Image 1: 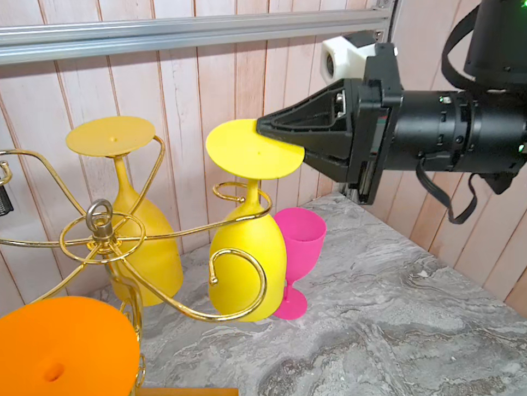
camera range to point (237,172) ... 10.5 in.
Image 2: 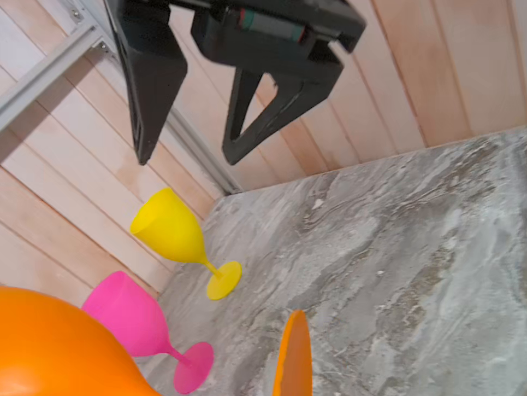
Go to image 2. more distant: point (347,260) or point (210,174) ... Point (210,174).
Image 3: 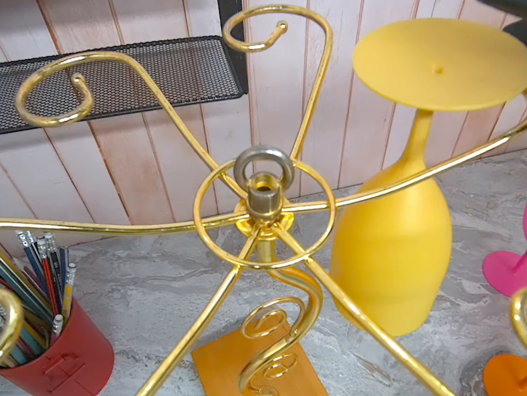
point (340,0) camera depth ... 18.6 in.
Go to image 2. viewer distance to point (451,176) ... 18.2 in.
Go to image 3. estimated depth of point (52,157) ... 19.3 in.
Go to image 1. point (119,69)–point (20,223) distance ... 10.2 in.
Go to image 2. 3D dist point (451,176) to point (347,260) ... 6.3 in.
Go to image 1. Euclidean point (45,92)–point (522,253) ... 33.8 in.
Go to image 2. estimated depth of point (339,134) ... 26.6 in.
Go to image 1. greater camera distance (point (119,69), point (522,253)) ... Point (522,253).
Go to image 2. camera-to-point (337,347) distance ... 15.2 in.
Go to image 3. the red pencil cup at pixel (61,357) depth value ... 13.2 in.
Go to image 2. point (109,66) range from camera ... 29.5 in.
